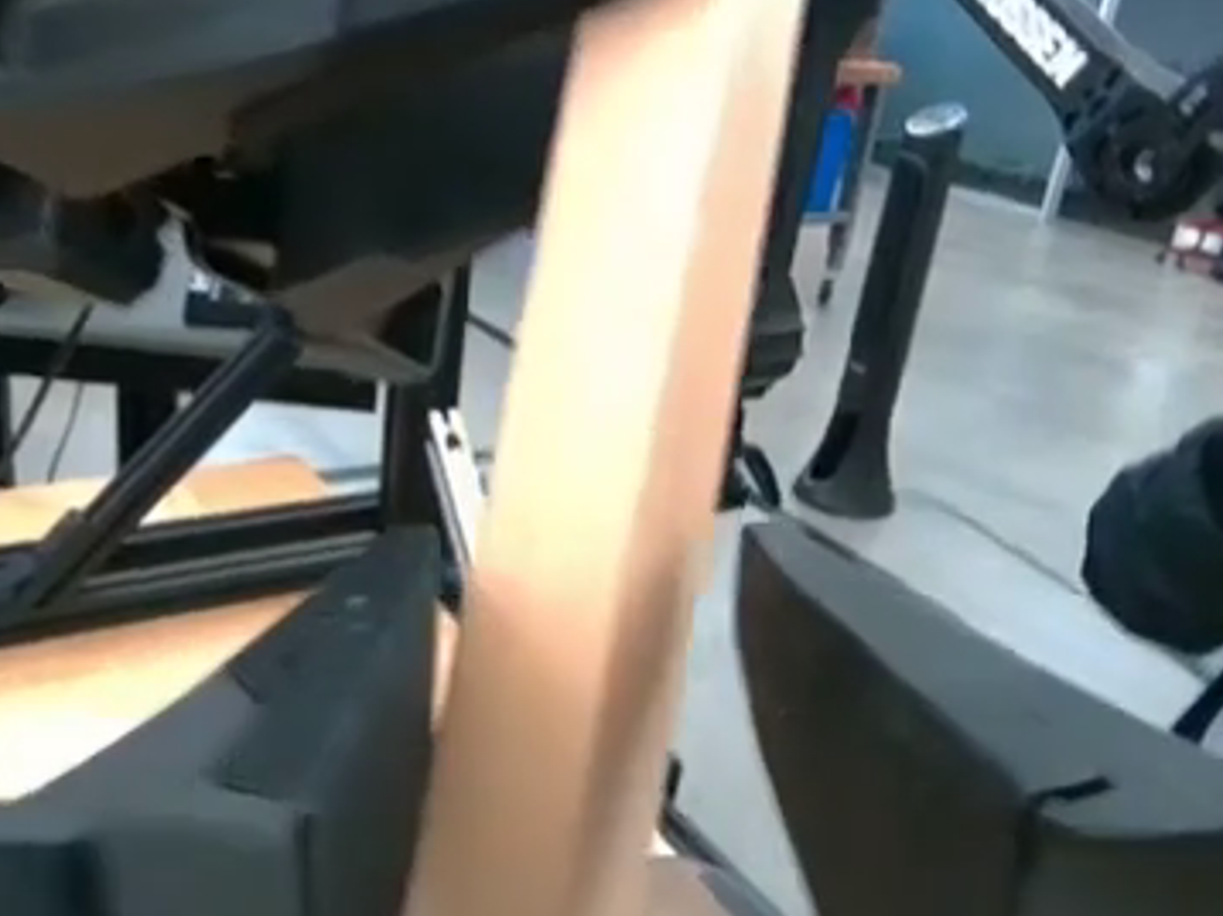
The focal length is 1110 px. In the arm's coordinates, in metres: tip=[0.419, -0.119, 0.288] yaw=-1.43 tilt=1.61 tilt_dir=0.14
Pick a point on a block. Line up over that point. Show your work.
Block: pixel (606, 360)
Spot straight below the gripper: (579, 595)
Gap right in the image ≈ -0.001 m
Gap up in the image ≈ -0.008 m (measured in the arm's xy plane; from this camera angle, the point appears above the landing spot)
Image right, in the arm's axes = (cos(yaw), sin(yaw)) = (cos(-1.43), sin(-1.43)) = (0.140, -0.990)
Image up, in the arm's axes = (-sin(yaw), cos(yaw)) = (0.990, 0.140)
Move = gap right × image right + gap up × image up = -0.001 × (0.140, -0.990) + (-0.008) × (0.990, 0.140) = (-0.008, 0.000) m
New position = tip + move = (0.419, -0.119) + (-0.008, 0.000) = (0.411, -0.119) m
Distance to move = √((-0.008)² + 0.000²) = 0.008 m
Lined up before moving (within 0.02 m)? 0.008 < 0.02, so yes
